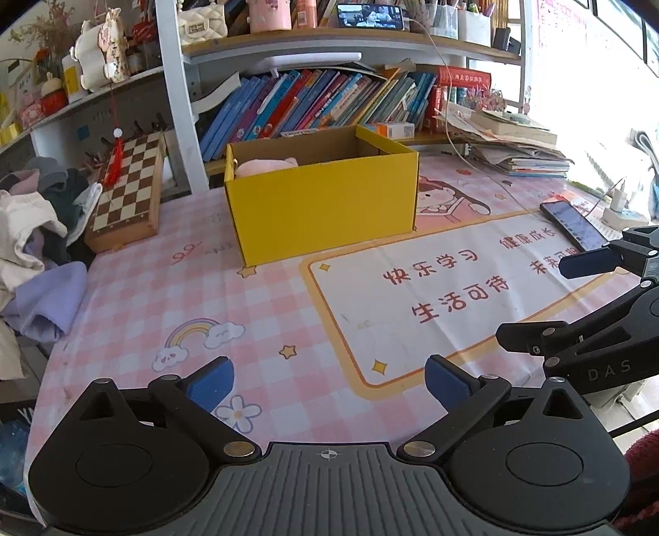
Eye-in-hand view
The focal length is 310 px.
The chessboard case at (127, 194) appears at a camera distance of 0.46 meters.
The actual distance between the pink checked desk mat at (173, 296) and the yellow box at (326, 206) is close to 0.22 meters.
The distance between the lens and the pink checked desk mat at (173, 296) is 0.35 meters.
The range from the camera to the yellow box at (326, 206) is 0.36 meters.
